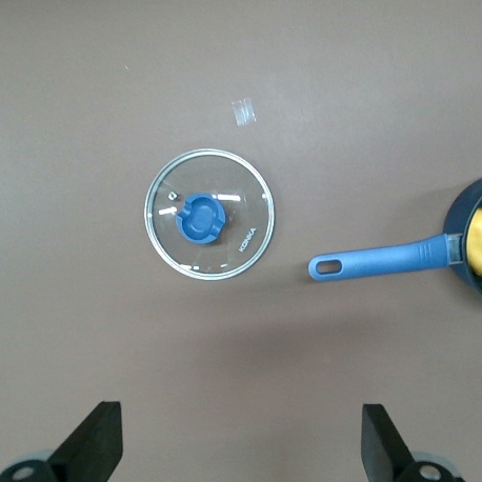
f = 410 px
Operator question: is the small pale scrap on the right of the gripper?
No.
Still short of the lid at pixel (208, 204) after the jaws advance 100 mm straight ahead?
Yes.
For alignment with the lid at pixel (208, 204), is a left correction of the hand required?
Yes.
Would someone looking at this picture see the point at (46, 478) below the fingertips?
Yes.
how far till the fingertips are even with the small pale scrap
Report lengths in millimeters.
376 mm.
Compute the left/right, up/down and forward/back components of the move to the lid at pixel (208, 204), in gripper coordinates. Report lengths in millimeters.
64 mm left, then 96 mm up, then 339 mm forward.
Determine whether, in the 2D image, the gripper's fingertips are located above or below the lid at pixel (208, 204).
Below.
